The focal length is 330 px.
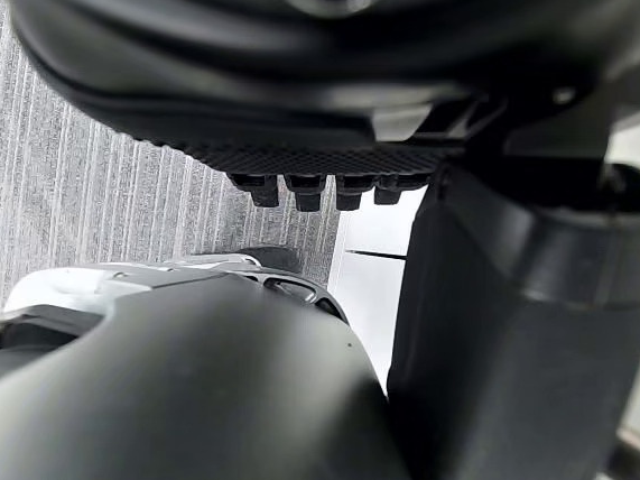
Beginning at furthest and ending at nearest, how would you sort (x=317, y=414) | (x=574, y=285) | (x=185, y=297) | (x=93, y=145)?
(x=93, y=145), (x=185, y=297), (x=317, y=414), (x=574, y=285)

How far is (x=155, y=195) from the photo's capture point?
0.577m

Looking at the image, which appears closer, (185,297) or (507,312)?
(507,312)

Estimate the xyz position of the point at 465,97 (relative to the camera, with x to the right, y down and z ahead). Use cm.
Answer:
(2.1, -2.0, 4.8)

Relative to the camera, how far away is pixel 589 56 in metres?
0.042

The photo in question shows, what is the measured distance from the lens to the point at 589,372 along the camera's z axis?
1.72 inches

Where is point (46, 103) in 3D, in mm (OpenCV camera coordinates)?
(-438, -217, 551)

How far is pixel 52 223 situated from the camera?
0.554 metres

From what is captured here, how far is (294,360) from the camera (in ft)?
0.254

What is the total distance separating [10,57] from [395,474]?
770 mm

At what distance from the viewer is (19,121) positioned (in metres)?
0.544

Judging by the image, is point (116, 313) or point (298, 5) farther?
point (116, 313)

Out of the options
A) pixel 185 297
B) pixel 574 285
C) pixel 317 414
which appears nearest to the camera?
pixel 574 285

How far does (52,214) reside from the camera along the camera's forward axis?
554mm

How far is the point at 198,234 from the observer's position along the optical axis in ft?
1.932

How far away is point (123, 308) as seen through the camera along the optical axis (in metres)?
0.085

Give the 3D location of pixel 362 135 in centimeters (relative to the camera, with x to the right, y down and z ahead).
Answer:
(0.7, -1.7, 5.7)

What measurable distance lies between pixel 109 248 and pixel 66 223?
0.245 feet

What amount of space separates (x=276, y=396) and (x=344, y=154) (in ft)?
0.167

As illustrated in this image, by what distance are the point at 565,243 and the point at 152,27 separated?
0.057m

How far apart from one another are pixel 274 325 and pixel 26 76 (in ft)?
2.307

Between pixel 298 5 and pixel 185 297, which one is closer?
pixel 298 5

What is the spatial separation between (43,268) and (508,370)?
705 millimetres
